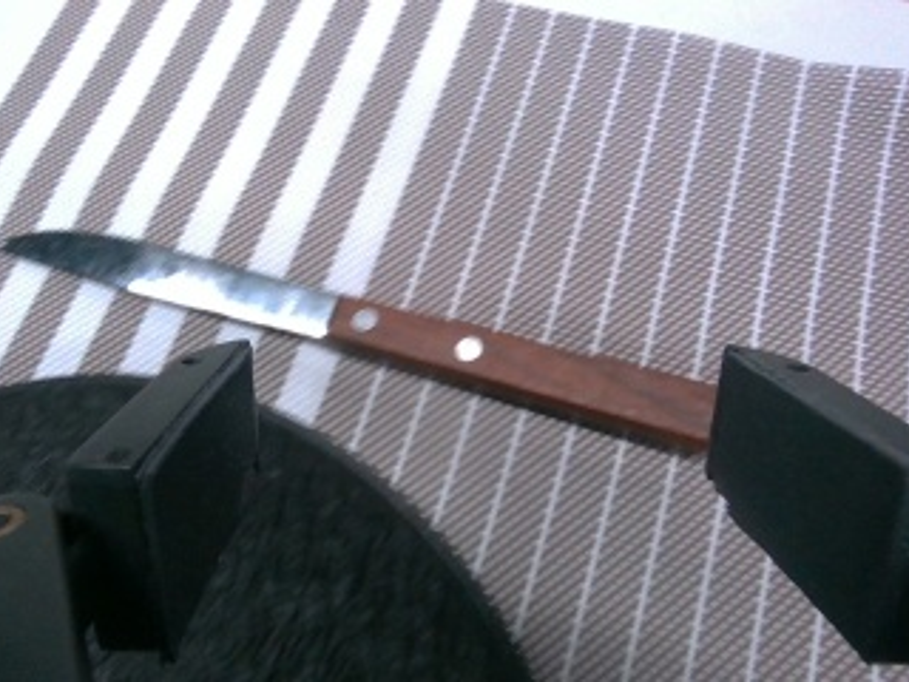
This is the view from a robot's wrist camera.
<question>Taking horizontal pixel position as a number rising toward the right, does the wooden handle score higher than the shiny blade?</question>
<answer>yes</answer>
<question>Turning the image 90 degrees counterclockwise, in which half would the wooden handle land, bottom or top?</question>
<answer>top</answer>
<question>Picture a shutter sliding up over the image from the bottom. Which gets covered first: the wooden handle or the shiny blade?</question>
<answer>the wooden handle</answer>
